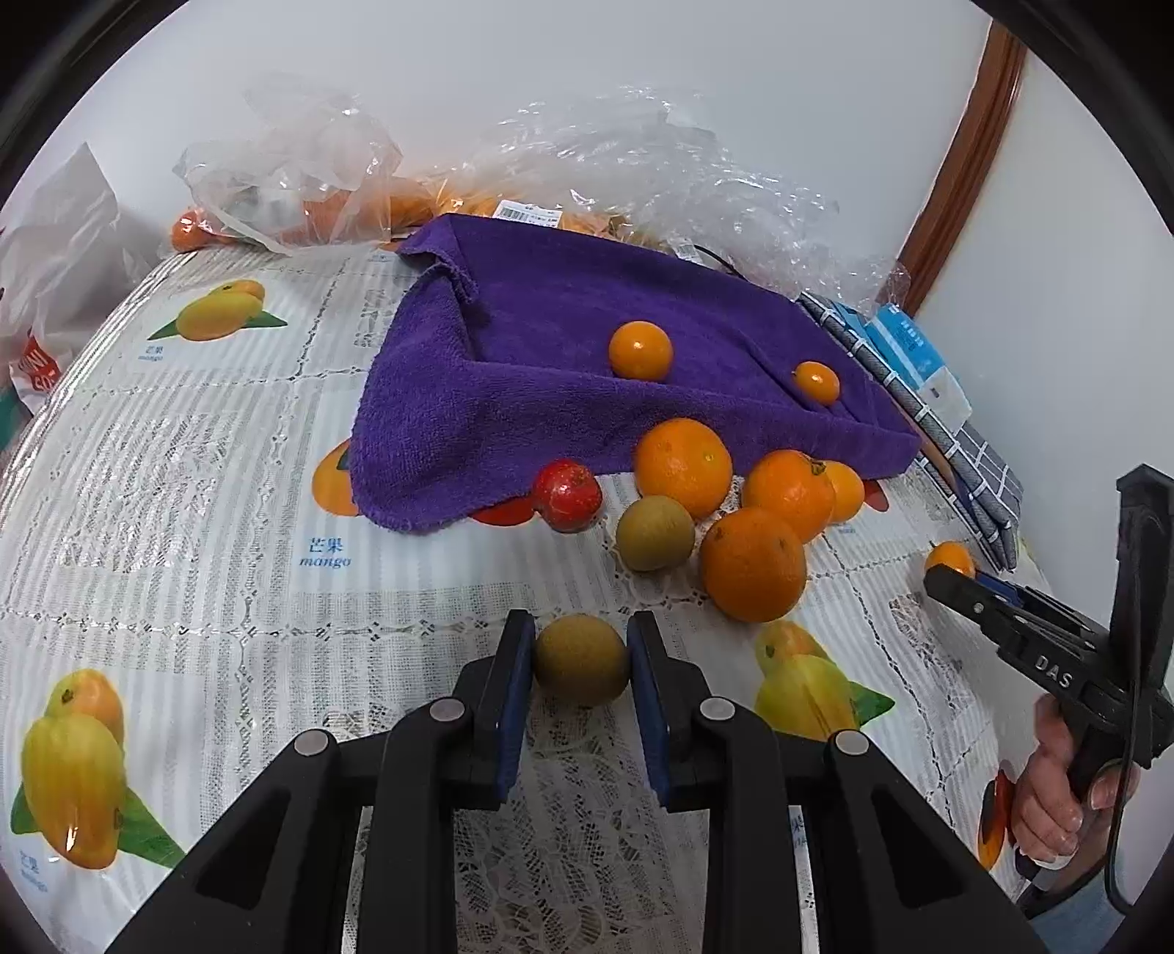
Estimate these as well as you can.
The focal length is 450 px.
Quick one: the red fruit @ [567, 496] narrower than 1 cm? Answer: no
Which direction in the image, down or up, should the brown-green round fruit @ [580, 659] be moved toward the red fruit @ [567, 496]? Answer: up
Which is it for the purple towel @ [588, 353] to reach the brown-green round fruit @ [580, 659]: farther from the camera, or closer to it? Answer: closer
From where the camera sits, is the red fruit @ [567, 496] farther or closer than the purple towel @ [588, 353]? Answer: closer
